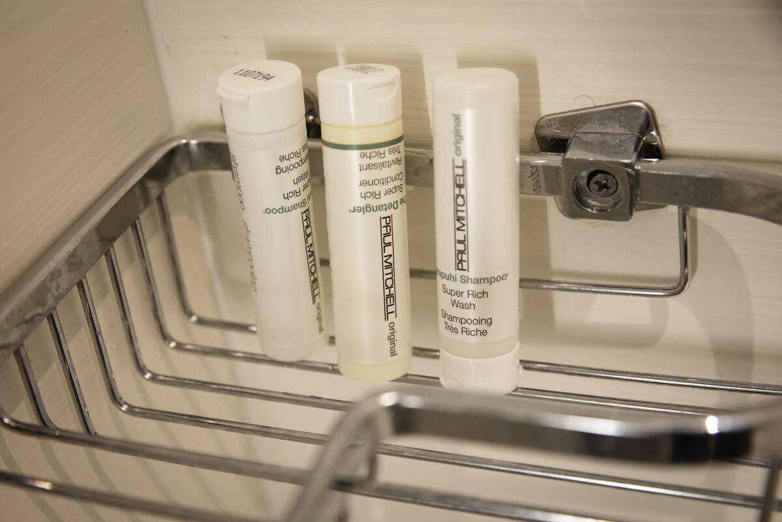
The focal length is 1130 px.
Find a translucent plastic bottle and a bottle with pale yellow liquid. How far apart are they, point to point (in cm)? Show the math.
Translucent plastic bottle: pixel (477, 228), depth ≈ 39.0 cm
Bottle with pale yellow liquid: pixel (367, 218), depth ≈ 40.0 cm
Offset in the image plane ≈ 3.9 cm
Depth offset = 40.0 - 39.0 = 1.0 cm
Straight-line distance = sqrt(offset in the image plane^2 + depth offset^2) = sqrt(3.9^2 + 1.0^2) = 4.0 cm
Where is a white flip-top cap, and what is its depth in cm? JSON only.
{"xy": [261, 96], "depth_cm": 38.9}
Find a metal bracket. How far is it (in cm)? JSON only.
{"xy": [601, 157], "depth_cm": 39.1}
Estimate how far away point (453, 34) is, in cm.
41.4
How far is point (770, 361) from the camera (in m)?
0.447
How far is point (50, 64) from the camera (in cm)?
40.1
